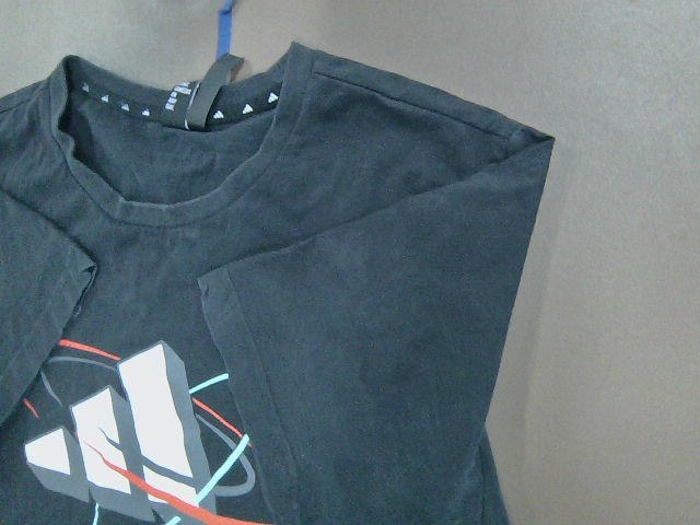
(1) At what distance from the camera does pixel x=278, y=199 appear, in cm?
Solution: The camera is 31.4 centimeters from pixel x=278, y=199.
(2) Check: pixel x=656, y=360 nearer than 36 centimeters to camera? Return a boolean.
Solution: True
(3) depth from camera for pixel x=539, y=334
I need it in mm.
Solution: Its depth is about 264 millimeters.
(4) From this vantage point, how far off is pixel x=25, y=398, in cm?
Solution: Approximately 36.0 centimeters.
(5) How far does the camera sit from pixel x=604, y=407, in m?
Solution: I'd estimate 0.252 meters.
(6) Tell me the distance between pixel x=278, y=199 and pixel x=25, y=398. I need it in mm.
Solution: I get 236 millimeters.
